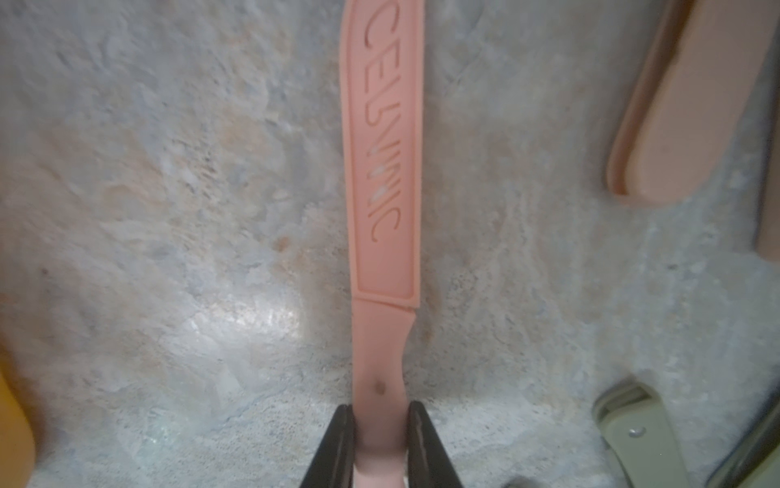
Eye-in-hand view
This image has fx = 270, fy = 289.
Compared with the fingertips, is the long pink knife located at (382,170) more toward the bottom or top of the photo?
top

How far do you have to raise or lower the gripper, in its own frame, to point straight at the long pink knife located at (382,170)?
7.5 centimeters up

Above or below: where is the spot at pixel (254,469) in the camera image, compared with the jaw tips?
below

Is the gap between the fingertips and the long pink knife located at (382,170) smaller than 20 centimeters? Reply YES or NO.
YES

